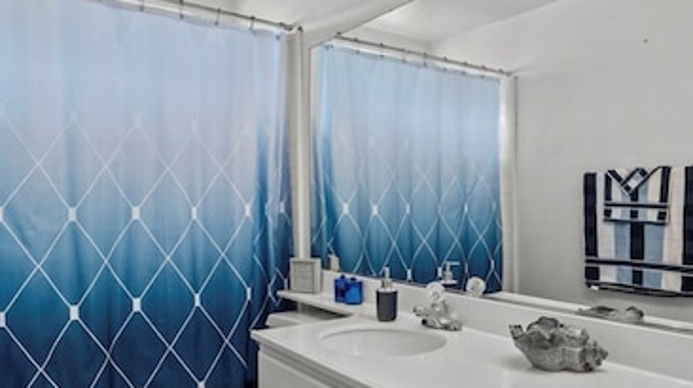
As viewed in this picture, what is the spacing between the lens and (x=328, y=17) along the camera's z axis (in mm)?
2499

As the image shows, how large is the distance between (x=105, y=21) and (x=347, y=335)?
1505 mm

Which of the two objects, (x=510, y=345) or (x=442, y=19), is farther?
(x=442, y=19)

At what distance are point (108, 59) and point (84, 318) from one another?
968 mm

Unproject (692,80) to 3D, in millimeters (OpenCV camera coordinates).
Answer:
(740, -246, 1125)

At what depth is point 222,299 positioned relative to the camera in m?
2.49

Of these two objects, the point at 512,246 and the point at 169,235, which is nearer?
the point at 512,246

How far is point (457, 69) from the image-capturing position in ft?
6.05

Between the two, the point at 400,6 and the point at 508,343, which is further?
the point at 400,6

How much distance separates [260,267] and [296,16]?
3.79 feet

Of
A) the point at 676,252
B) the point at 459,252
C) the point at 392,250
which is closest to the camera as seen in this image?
the point at 676,252

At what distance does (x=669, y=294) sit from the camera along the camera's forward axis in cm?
119

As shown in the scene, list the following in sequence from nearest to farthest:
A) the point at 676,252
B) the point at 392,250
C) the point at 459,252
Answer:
the point at 676,252 → the point at 459,252 → the point at 392,250

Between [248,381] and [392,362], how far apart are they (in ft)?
4.42

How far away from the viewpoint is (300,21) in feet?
8.81

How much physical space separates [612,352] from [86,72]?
80.6 inches

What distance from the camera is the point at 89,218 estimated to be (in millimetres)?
2290

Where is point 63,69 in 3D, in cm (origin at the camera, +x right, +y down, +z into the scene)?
(-99, -45, 226)

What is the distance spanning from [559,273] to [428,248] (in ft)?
2.05

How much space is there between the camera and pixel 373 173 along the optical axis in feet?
7.54

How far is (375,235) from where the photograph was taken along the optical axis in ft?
7.46

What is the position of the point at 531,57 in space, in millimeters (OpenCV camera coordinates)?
(513, -379, 1525)

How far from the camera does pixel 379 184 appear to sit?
2271 mm
